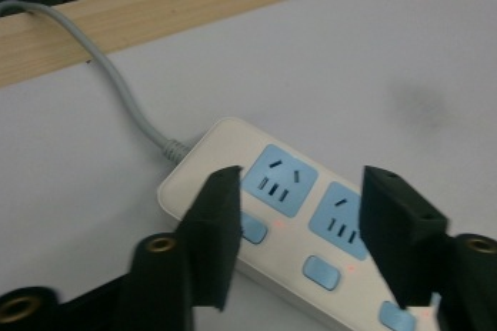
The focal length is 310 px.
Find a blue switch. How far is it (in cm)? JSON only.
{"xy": [322, 273], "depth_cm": 15.2}
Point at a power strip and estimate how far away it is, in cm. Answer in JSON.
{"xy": [304, 257], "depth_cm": 15.4}
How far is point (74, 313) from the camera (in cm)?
6.1
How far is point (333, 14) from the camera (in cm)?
29.4
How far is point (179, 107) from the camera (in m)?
0.216
